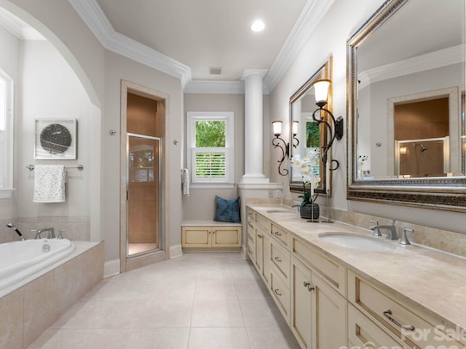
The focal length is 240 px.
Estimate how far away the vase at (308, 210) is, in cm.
214.6
